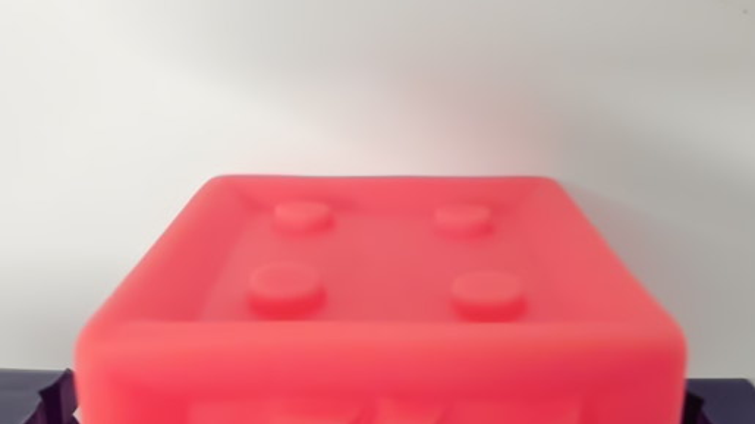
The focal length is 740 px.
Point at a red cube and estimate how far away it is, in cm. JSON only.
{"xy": [376, 285], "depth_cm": 8.0}
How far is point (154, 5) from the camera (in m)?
0.106
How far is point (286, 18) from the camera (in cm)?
10.6
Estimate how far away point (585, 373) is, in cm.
6.8
